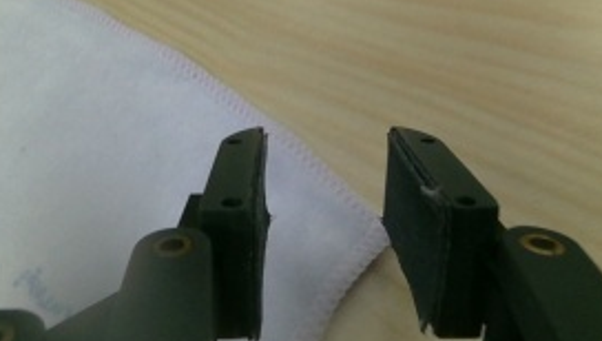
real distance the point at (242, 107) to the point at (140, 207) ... 4.5 centimetres
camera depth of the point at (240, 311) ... 7.8 centimetres
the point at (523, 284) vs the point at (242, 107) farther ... The point at (242, 107)
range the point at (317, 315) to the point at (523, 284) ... 7.6 centimetres
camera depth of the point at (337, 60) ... 16.4 centimetres
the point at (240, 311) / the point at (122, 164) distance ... 9.7 centimetres
